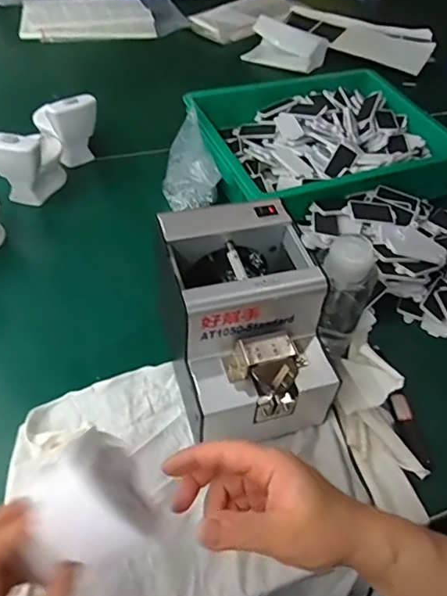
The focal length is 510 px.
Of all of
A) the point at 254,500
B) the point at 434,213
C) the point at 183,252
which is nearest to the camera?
the point at 254,500

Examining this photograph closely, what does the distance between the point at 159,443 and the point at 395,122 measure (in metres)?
0.565

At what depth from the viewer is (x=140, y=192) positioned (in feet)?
2.337

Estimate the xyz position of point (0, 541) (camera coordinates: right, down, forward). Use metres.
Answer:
(-0.131, 0.143, 0.309)

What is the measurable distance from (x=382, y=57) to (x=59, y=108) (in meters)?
0.708

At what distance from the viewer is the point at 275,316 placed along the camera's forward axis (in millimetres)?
440

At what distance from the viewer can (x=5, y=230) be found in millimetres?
639

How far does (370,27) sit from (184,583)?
3.445 ft

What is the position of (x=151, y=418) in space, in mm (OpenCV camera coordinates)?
(-67, 113, 488)

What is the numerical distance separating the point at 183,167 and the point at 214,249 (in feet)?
0.807

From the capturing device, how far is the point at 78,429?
1.572ft

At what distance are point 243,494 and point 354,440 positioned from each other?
14.0 cm

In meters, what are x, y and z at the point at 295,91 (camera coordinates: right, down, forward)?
(0.114, -0.327, 0.797)

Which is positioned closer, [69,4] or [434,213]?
[434,213]

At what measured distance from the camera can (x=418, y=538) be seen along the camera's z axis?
35.9 centimetres

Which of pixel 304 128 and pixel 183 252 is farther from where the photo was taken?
pixel 304 128

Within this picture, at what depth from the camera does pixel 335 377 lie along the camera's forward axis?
1.455 feet

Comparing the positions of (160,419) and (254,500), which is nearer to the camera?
(254,500)

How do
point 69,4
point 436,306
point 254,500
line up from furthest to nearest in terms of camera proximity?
point 69,4, point 436,306, point 254,500

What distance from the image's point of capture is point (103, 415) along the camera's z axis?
1.610 feet

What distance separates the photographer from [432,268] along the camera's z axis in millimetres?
581

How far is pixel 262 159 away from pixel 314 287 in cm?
32.4

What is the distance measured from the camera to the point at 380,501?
449 millimetres
